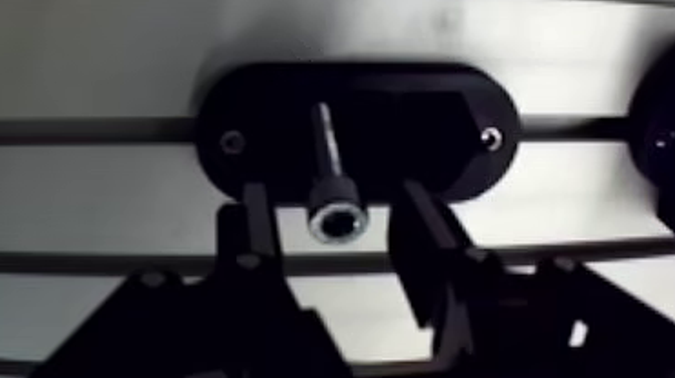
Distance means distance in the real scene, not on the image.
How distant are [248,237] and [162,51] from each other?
82 millimetres

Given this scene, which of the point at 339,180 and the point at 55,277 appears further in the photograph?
the point at 55,277

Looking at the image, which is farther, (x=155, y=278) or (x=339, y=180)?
(x=339, y=180)

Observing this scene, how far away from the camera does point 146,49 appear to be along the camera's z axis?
204 mm

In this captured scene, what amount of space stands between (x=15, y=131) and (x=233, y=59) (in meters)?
0.08

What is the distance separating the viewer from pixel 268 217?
6.26 inches

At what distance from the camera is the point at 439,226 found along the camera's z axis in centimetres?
15.8

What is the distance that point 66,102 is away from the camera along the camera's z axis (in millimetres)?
207

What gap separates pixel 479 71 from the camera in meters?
0.22

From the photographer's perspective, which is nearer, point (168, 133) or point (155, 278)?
point (155, 278)

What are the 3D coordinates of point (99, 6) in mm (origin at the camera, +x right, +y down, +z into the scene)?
(-71, -55, 196)

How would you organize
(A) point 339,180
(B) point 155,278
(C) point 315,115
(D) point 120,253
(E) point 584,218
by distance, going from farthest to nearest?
1. (E) point 584,218
2. (D) point 120,253
3. (C) point 315,115
4. (A) point 339,180
5. (B) point 155,278

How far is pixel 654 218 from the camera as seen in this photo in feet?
0.85

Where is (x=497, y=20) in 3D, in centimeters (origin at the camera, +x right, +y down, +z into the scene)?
(5.3, -5.3, 21.7)

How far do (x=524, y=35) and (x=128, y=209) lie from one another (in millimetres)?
144

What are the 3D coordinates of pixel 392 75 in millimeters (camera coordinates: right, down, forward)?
(17, -34, 211)

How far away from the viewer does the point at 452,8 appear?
21.3 centimetres

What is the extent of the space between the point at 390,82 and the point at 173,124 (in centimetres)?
7.1

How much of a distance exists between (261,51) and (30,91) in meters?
0.07

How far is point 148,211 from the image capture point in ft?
0.74

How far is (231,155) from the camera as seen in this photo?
8.31 inches

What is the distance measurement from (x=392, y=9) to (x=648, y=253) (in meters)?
0.15

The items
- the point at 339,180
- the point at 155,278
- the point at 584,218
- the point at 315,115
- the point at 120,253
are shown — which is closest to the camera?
the point at 155,278
